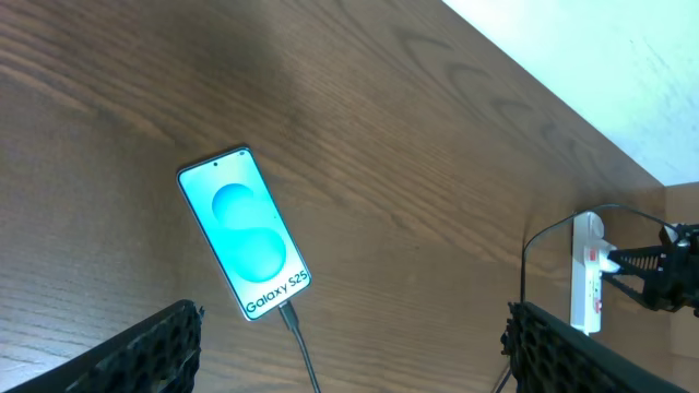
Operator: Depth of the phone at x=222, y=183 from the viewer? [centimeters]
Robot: 31.3 cm.
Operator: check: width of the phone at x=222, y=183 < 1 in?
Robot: No.
